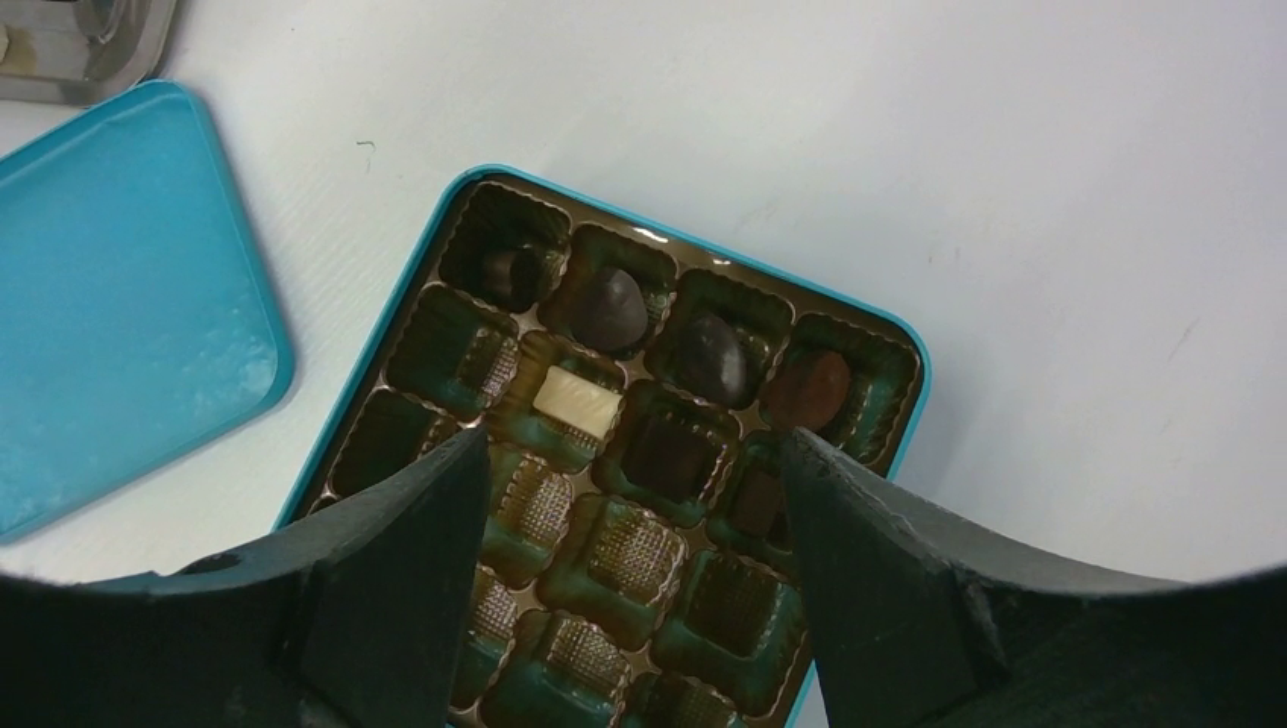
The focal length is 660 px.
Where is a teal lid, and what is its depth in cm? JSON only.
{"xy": [144, 348], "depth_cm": 31.0}
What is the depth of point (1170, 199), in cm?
25.7
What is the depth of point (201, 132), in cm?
32.5
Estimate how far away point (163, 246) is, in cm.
31.9
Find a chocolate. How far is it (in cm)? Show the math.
Position in the image: (609, 319)
Opposite edges: (600, 349), (628, 275)
Span in the image = √((628 - 600)² + (349 - 275)²) = 79 px
Real span ≈ 2.9 cm
Depth = focal length × real span / span in the image = 660 × 2.9 / 79 = 24.2 cm
